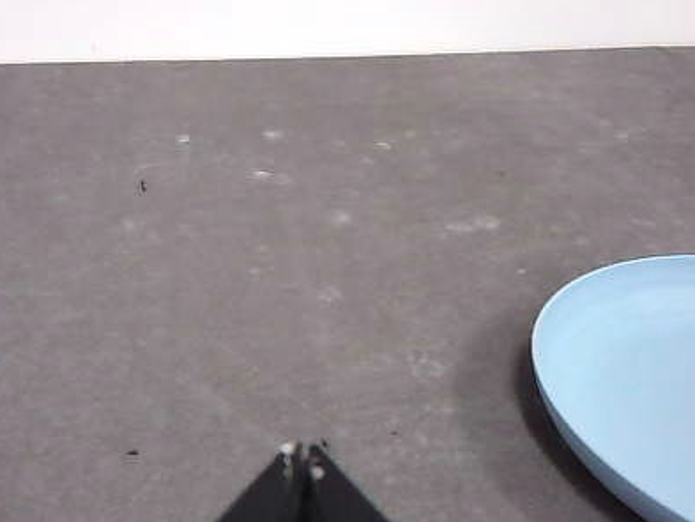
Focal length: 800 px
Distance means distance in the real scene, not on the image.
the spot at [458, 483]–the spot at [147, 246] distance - 0.229 m.
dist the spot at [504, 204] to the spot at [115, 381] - 0.279 m.
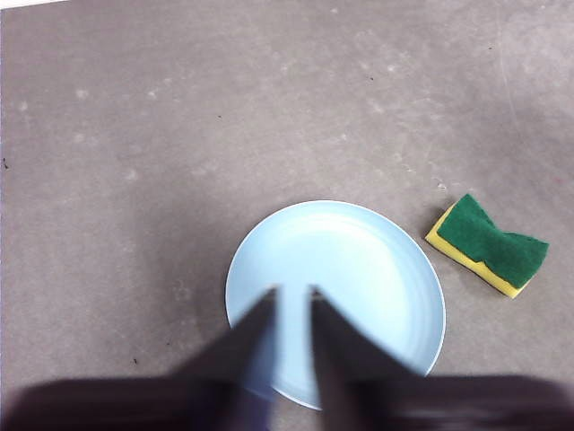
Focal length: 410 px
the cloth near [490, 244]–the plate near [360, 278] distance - 0.138 m.
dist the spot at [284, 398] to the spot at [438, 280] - 0.182 m.
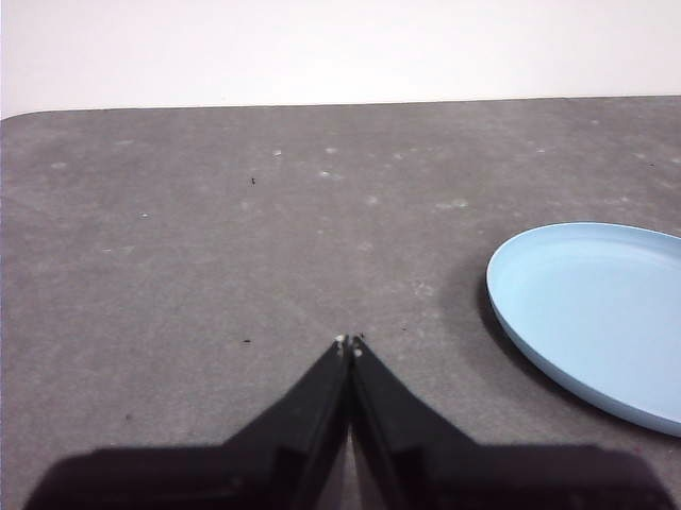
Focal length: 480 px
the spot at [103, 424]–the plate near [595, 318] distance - 0.305 m.
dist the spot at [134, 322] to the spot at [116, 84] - 0.524 m.
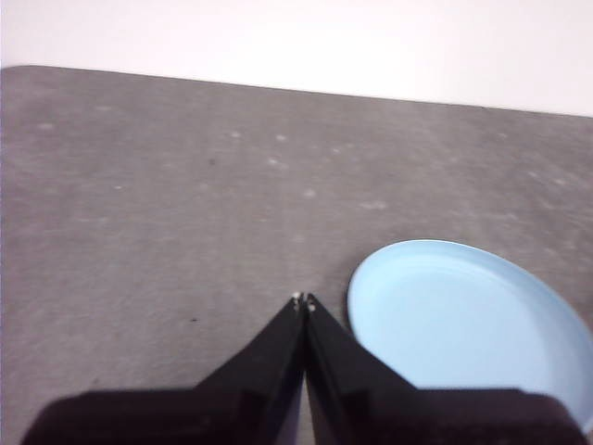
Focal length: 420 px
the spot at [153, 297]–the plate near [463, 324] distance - 0.266 m.
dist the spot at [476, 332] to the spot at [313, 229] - 0.187 m.
